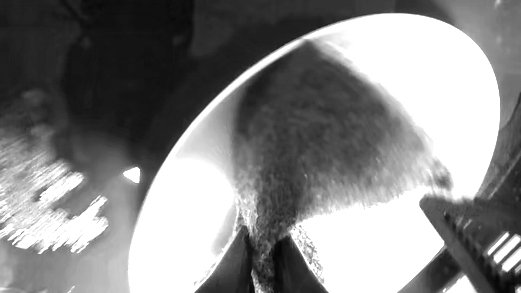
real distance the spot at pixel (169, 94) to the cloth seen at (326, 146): 2.4 in.
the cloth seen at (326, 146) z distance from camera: 3.9 in.
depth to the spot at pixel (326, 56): 4.0 in.
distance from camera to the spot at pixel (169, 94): 3.6 in.
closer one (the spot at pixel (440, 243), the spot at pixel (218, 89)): The spot at pixel (218, 89).
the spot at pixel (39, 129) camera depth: 3.2 in.
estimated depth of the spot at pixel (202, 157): 4.2 in.
